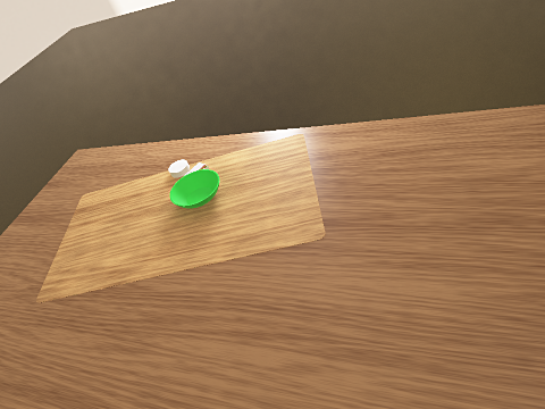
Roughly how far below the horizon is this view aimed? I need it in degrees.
41 degrees
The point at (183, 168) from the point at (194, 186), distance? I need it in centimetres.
8.2 cm
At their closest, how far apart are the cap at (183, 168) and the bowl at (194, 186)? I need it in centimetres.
6.0 cm
